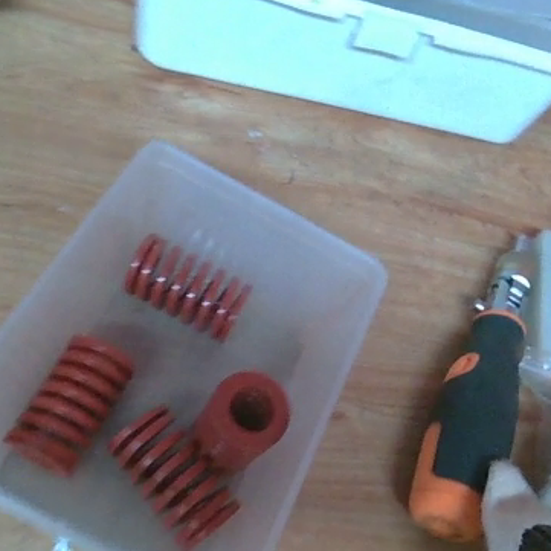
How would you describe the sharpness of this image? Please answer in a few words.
Somewhat soft and slightly blurry.
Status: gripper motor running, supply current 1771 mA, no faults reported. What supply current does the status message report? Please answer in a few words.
1771 mA.
How wide does the slimmer spring located at x=188, y=287 measure? Roughly is fine.
0.03 meters
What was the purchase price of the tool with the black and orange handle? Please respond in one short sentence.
The purchase price cannot be determined from the photo.
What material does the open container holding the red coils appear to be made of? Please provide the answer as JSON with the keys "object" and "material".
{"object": "open container", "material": "translucent plastic"}
